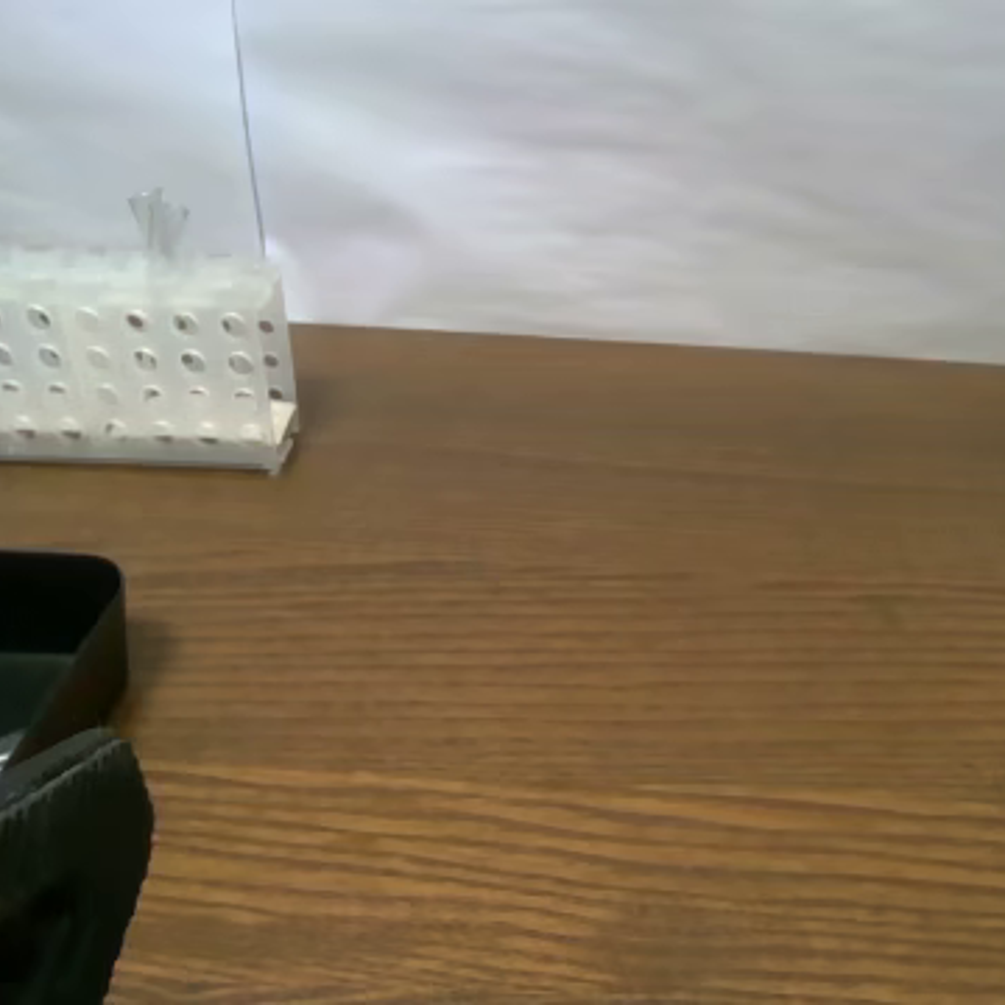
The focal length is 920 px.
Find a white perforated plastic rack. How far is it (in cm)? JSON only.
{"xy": [65, 353], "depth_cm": 43.4}
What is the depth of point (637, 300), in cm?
61.7
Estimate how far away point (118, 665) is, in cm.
31.9
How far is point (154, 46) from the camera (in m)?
0.535
